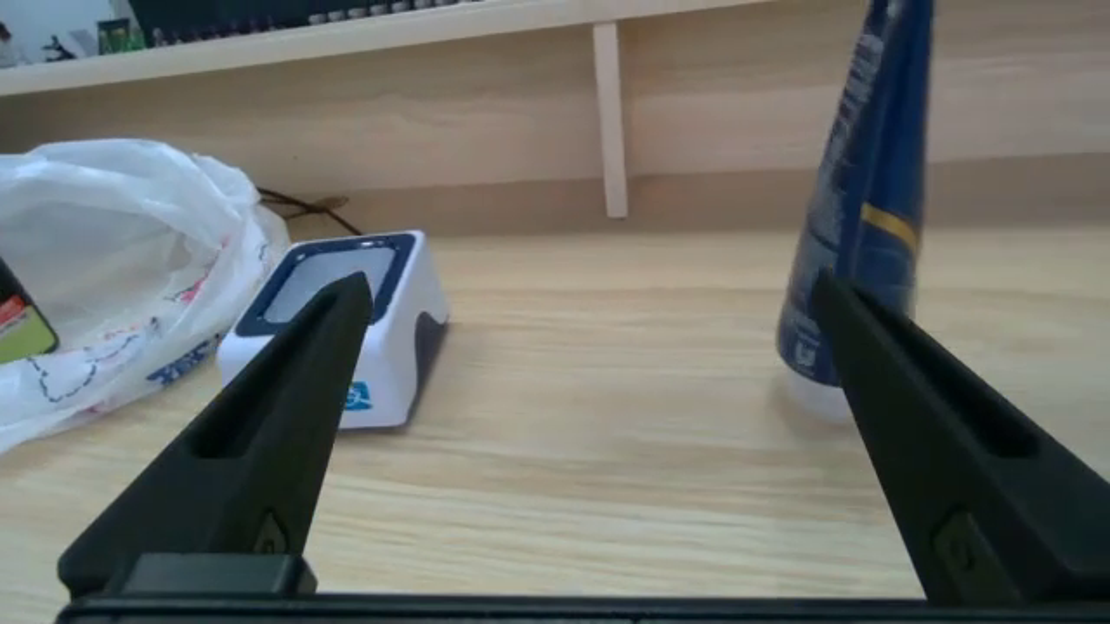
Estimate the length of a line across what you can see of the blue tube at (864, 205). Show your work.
True span ≈ 3.9 cm
Edge pixels: (813, 193), (921, 220)
Apparent span = sqrt((921 - 813)^2 + (220 - 193)^2) = 111 px
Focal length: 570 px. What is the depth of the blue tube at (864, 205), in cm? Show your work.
Distance = focal length * true span / apparent span = 570 * 3.9 / 111 = 20.0 cm
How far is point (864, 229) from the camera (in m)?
0.201
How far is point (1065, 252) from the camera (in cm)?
36.7
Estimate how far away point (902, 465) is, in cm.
9.1
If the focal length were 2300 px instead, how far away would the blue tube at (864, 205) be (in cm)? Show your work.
Distance = focal length * true span / apparent span = 2300 * 3.9 / 111 = 80.8 cm
